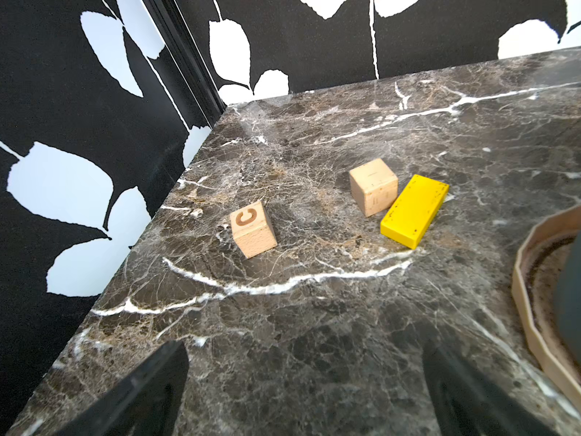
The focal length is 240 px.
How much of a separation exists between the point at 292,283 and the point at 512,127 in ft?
0.82

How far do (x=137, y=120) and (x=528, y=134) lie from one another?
1.473ft

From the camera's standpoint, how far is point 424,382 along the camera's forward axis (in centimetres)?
13.2

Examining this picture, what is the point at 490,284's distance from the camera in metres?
0.15

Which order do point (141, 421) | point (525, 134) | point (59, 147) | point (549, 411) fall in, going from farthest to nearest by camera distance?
point (59, 147) > point (525, 134) > point (549, 411) > point (141, 421)

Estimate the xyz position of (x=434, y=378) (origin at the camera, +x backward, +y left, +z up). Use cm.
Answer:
(-8.9, -5.4, -5.6)

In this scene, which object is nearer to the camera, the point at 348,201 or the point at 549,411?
the point at 549,411

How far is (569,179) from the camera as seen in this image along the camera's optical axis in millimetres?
174

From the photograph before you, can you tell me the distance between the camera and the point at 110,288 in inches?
9.79

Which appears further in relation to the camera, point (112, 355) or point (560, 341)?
point (112, 355)

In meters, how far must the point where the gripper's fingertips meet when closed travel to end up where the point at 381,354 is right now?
0.08

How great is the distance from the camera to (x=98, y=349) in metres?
0.21

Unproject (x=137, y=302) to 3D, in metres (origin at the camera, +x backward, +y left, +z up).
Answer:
(-0.228, 0.135, -0.070)

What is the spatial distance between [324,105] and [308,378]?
316mm

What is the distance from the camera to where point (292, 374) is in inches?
6.10

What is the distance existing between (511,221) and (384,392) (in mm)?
145

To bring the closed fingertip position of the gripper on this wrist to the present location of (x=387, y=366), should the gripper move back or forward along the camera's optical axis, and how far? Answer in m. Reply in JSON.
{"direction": "forward", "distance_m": 0.045}

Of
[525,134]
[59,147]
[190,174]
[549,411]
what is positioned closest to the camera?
[549,411]

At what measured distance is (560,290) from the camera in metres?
0.12

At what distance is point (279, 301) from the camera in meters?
0.19

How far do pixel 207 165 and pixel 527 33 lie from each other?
45.3 centimetres

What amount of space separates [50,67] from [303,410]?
367 mm

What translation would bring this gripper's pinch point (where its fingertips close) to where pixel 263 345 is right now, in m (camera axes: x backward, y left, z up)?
(-0.075, 0.023, -0.034)

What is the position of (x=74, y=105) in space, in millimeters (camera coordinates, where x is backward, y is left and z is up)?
(-275, 233, 114)

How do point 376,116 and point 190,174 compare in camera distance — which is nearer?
point 376,116

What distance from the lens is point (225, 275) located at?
0.22 metres

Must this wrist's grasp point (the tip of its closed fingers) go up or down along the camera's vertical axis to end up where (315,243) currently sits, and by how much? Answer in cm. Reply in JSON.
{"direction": "up", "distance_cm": 2.8}
